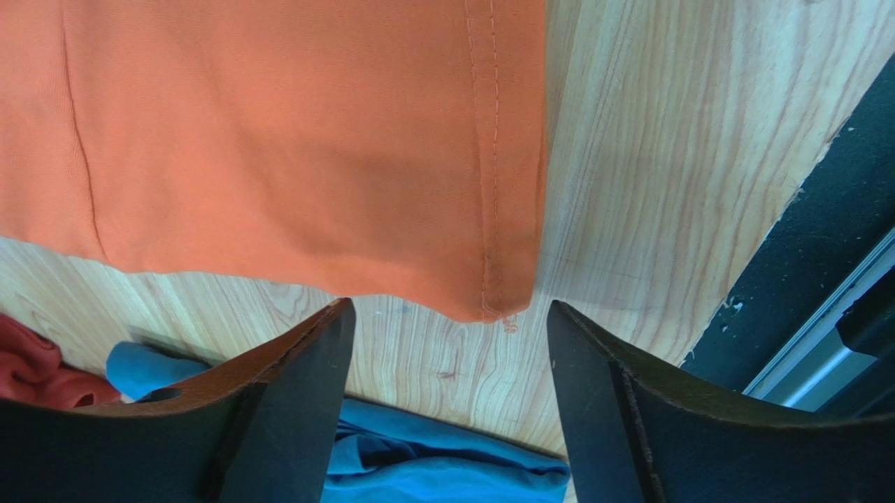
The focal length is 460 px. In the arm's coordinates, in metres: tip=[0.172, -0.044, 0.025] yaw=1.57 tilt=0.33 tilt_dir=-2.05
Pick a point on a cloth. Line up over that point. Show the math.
Cloth: pixel (290, 142)
Spot straight below the gripper: (463, 285)
Gap right in the picture ≈ -0.059 m
Gap up in the picture ≈ 0.044 m
Picture right, in the arm's axes = (cos(yaw), sin(yaw)) = (cos(1.57), sin(1.57)) = (0.001, 1.000)
Picture up, in the arm's axes = (-sin(yaw), cos(yaw)) = (-1.000, 0.001)
Move = gap right × picture right + gap up × picture up = -0.059 × (0.001, 1.000) + 0.044 × (-1.000, 0.001) = (-0.044, -0.059) m
New position = tip + move = (0.172, -0.044) + (-0.044, -0.059) = (0.128, -0.103) m
Length of the move = √((-0.044)² + (-0.059)²) = 0.074 m
Lined up to begin with (within 0.02 m)? 0.074 ≥ 0.02, so no
